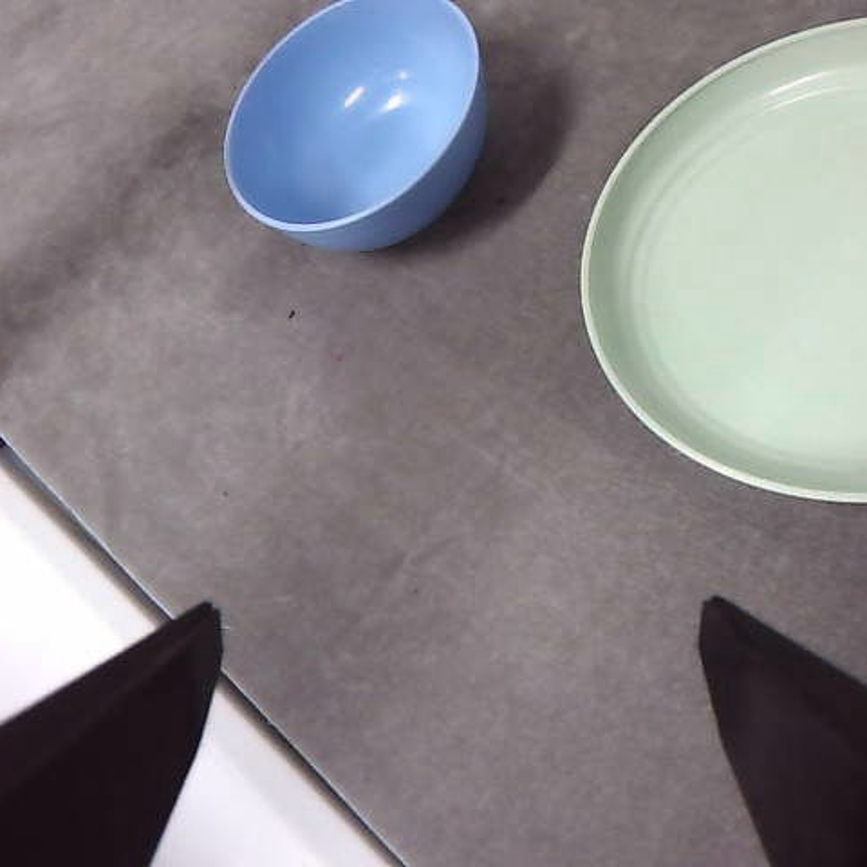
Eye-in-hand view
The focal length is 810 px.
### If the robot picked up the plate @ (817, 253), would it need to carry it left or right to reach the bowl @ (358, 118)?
left

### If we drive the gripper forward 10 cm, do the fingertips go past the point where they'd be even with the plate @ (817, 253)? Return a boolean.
false

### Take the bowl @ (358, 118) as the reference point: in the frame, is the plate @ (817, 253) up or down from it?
down

